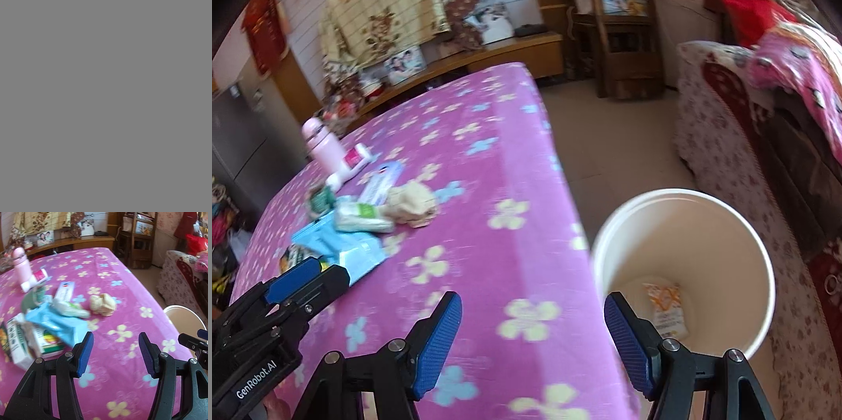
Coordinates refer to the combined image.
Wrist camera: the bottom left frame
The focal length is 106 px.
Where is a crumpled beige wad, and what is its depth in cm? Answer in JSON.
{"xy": [103, 304], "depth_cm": 22.9}
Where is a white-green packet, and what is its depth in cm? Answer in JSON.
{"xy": [71, 309], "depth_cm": 19.2}
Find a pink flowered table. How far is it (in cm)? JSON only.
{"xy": [117, 293], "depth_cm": 31.1}
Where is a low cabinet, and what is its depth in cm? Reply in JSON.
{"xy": [83, 240], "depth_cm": 106.6}
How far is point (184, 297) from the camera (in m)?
0.685
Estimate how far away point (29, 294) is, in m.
0.160
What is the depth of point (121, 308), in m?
0.272
